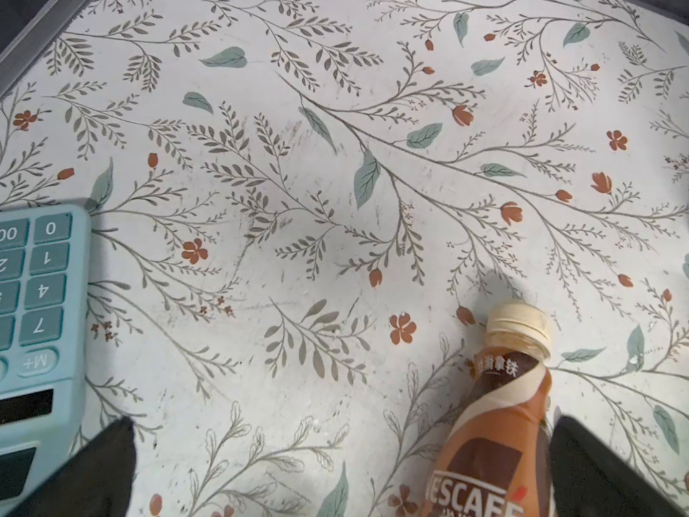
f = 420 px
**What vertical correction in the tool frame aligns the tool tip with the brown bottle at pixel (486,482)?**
8.8 cm down

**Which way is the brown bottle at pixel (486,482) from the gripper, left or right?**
right

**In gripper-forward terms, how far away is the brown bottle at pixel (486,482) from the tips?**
4.6 cm

